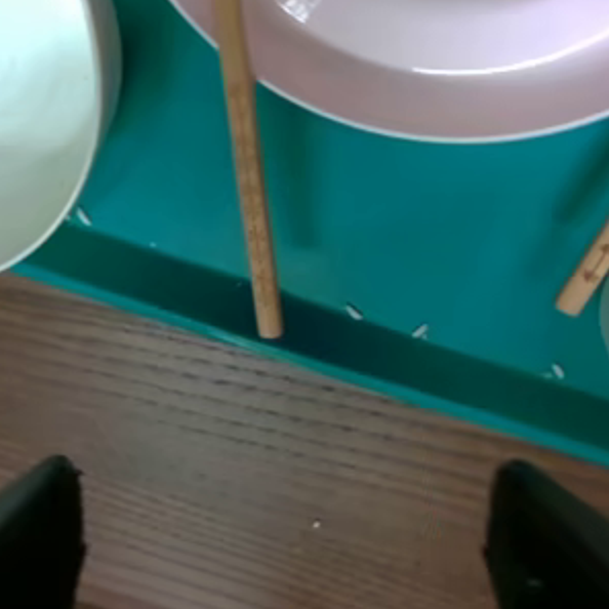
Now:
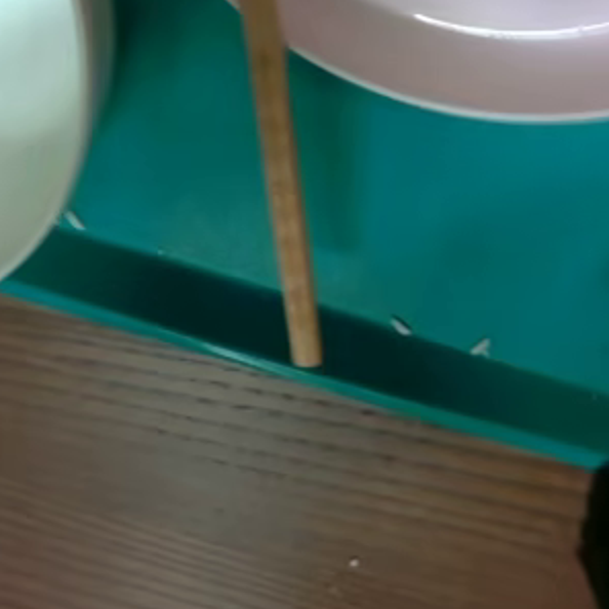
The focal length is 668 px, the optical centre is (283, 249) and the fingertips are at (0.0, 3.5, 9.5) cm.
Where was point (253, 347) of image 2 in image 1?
[230, 326]
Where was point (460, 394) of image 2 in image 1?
[401, 369]
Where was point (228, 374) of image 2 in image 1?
[210, 352]
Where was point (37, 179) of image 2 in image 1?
[55, 181]
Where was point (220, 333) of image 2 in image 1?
[204, 314]
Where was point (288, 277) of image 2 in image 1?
[254, 263]
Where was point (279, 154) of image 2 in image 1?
[248, 164]
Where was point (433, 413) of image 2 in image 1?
[378, 384]
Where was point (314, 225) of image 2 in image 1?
[278, 223]
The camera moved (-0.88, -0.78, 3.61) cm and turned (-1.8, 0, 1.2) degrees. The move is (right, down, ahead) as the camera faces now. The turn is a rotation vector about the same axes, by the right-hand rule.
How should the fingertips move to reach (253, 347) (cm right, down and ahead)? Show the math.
Same point in image 1: (230, 326)
Lens distortion: small
With the camera's turn undone = (230, 326) rotated by (1.8, 0, -1.2) degrees = (232, 306)
Shift in y = 306 − 347 = -41 px
Pixels from centre = 306 − 249 = 57 px
Depth = (focal length × move down − pixels from centre × move ahead) ÷ shift = (668 × (-0.78) − 57 × 3.61) ÷ (-41) = (-521.04 − 205.77) ÷ (-41) = -726.81 ÷ (-41) = 17.7 cm
Right of the camera = (x − centre x) × depth ÷ focal length = (253 − 283) × 17.7 ÷ 668 = -0.8 cm
Down from the camera = (y − centre y) × depth ÷ focal length = (347 − 249) × 17.7 ÷ 668 = 2.6 cm
From the fingertips = (right, down, depth) − fingertips = (-0.8, 2.6, 17.7) − (0.0, 3.5, 9.5) = (-0.8, -0.9, 8.2) cm
Would the fingertips close on that exact spot? no
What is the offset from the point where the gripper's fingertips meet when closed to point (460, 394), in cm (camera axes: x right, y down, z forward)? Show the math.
Same point in image 1: (401, 369)
Lens distortion: small
With the camera's turn undone = (401, 369) rotated by (1.8, 0, -1.2) degrees = (403, 345)
Shift in x = 403 − 460 = -57 px
Pixels from centre = 403 − 283 = 120 px
Depth = (focal length × move right − pixels from centre × move ahead) ÷ shift = (668 × (-0.88) − 120 × 3.61) ÷ (-57) = (-587.84 − 433.2) ÷ (-57) = -1021.04 ÷ (-57) = 17.9 cm
Right of the camera = (x − centre x) × depth ÷ focal length = (460 − 283) × 17.9 ÷ 668 = 4.7 cm
Down from the camera = (y − centre y) × depth ÷ focal length = (394 − 249) × 17.9 ÷ 668 = 3.9 cm
From the fingertips = (right, down, depth) − fingertips = (4.7, 3.9, 17.9) − (0.0, 3.5, 9.5) = (4.7, 0.4, 8.4) cm
Would the fingertips close on that exact spot? no
